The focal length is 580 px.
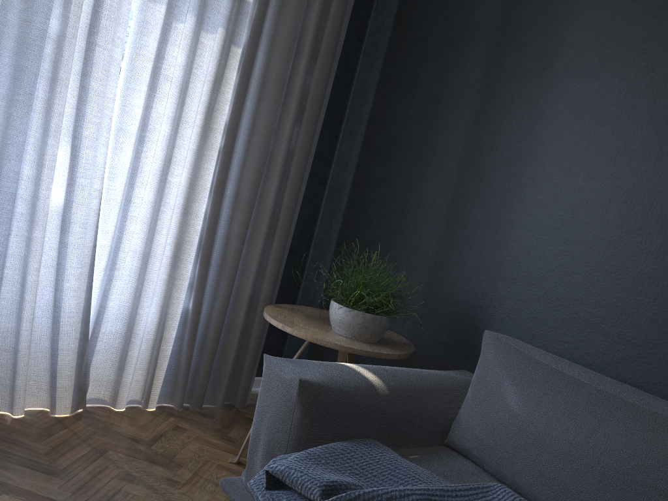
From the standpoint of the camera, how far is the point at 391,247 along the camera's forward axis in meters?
2.61

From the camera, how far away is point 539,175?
6.81 feet

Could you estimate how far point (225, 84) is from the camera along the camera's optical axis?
237 centimetres

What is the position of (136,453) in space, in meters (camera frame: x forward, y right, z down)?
(2.11, -0.72, 0.70)

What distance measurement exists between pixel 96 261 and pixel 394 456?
56.3 inches

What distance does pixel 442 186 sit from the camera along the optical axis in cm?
243

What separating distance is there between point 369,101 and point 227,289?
117cm

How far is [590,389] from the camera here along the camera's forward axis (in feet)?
4.97

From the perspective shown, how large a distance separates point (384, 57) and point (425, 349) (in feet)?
4.77

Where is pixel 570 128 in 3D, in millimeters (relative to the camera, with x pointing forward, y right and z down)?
(2008, 821, -457)

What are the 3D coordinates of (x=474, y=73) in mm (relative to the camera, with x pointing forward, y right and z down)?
(2383, 579, -768)

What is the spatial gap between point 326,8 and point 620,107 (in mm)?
1387

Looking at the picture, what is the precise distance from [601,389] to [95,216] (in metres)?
1.82

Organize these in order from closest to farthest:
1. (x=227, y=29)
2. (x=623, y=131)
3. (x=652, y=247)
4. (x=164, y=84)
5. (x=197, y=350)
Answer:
1. (x=652, y=247)
2. (x=623, y=131)
3. (x=164, y=84)
4. (x=227, y=29)
5. (x=197, y=350)

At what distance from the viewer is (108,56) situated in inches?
82.3

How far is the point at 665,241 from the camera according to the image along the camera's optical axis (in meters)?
1.71

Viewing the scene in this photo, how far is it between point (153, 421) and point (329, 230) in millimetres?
1241

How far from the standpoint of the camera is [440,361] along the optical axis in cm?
230

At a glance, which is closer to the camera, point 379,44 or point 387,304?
point 387,304

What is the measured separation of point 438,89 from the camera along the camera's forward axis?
2.53m

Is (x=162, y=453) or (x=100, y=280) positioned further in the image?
(x=100, y=280)

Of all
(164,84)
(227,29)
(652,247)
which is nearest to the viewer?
(652,247)

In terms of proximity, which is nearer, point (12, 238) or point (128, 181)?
point (12, 238)
